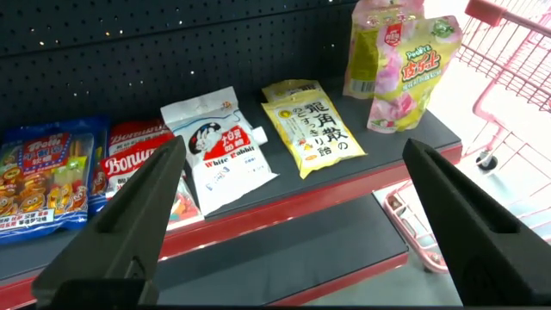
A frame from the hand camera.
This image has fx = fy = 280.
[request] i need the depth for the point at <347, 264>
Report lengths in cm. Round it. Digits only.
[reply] 77
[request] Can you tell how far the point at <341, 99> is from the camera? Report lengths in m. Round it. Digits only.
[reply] 0.62
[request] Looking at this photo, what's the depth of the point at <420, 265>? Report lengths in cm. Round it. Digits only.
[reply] 86
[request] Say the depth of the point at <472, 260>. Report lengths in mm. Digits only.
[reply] 85
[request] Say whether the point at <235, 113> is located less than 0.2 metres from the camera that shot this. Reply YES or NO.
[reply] NO
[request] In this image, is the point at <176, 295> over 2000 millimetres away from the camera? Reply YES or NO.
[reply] NO
